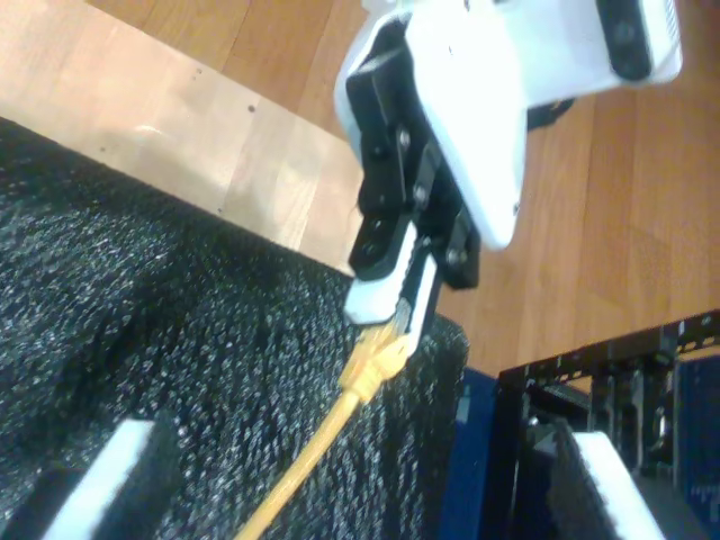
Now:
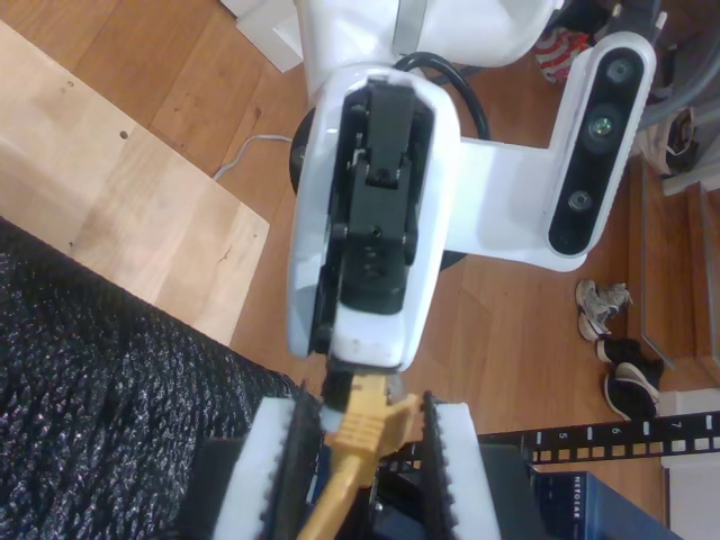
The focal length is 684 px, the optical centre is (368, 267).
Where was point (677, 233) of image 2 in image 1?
out of view
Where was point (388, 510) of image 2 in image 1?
[547, 428]
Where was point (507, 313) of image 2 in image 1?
[689, 244]
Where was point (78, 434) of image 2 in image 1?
[239, 361]
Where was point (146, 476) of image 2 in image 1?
[303, 394]
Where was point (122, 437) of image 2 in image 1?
[277, 361]
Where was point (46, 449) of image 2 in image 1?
[214, 375]
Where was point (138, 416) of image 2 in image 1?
[289, 343]
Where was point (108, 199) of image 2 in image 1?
[245, 167]
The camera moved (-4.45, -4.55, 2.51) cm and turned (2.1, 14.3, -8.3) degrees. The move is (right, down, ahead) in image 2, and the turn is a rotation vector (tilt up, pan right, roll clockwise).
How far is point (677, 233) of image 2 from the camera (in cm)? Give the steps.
In image 1: out of view, so can't triangulate
Depth ≈ 355.6 cm
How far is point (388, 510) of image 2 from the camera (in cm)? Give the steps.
In image 1: (547, 428)
Lens distortion: small
Without the rotation = (547, 428) rotated by (-2.1, -14.3, 8.3) degrees = (348, 461)
Disparity in y = 461 - 510 = -49 px
Pixels from centre = 461 - 267 = 194 px
Depth = (focal length × move down - pixels from centre × move ahead) / disparity = (684 × (-4.55) - 194 × 2.51) / (-49) = (-3112.2 - 486.94) / (-49) = -3599.14 / (-49) = 73.5 cm
